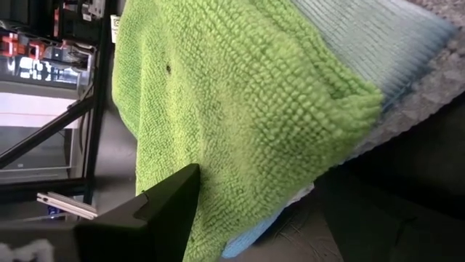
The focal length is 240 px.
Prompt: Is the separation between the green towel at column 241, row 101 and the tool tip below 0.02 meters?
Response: No

